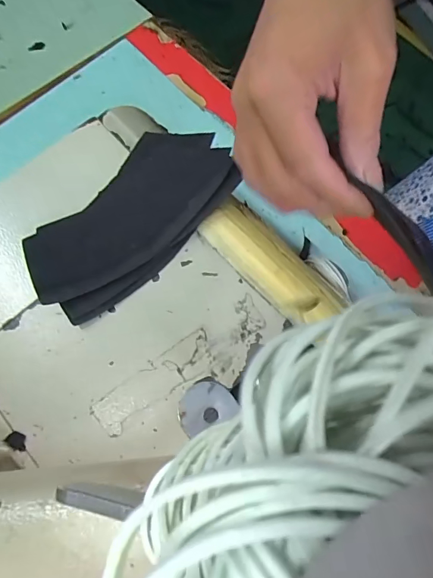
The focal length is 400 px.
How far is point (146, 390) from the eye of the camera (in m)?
0.250

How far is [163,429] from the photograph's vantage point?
0.243 m

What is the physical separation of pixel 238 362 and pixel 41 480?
0.136 meters

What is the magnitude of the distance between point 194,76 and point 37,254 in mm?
346

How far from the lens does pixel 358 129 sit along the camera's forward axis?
192 mm

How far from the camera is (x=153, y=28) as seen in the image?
51.8cm

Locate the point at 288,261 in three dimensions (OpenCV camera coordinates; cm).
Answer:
(5.0, -1.9, 27.4)

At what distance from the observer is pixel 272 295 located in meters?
0.263

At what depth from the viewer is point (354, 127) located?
7.57 inches

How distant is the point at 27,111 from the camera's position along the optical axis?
472 millimetres

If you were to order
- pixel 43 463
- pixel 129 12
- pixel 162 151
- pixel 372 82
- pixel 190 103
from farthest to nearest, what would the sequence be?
pixel 129 12 → pixel 190 103 → pixel 162 151 → pixel 43 463 → pixel 372 82

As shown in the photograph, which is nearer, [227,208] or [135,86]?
[227,208]

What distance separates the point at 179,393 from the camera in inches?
9.77

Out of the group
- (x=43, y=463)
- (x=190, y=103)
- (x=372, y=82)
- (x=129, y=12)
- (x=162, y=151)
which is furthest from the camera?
(x=129, y=12)

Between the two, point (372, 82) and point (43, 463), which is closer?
point (372, 82)

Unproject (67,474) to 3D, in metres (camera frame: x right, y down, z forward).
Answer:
(-0.089, 0.110, 0.237)

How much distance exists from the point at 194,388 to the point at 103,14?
0.540 m

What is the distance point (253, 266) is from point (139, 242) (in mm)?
78

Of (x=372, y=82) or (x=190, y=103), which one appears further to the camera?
(x=190, y=103)

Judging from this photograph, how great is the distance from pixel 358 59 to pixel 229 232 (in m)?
0.131

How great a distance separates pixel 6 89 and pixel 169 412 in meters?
0.481

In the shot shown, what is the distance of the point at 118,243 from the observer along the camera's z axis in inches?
10.59

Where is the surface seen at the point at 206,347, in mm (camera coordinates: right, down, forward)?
(-6, 37, 255)
